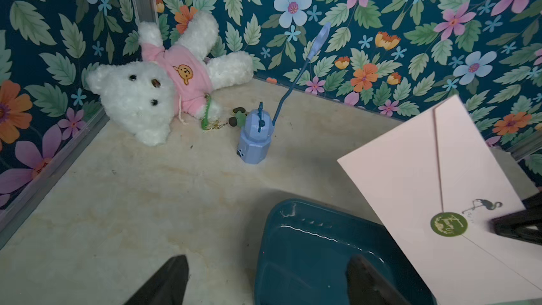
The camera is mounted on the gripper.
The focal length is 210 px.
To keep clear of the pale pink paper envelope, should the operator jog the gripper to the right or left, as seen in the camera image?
left
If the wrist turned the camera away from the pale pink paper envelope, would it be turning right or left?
left
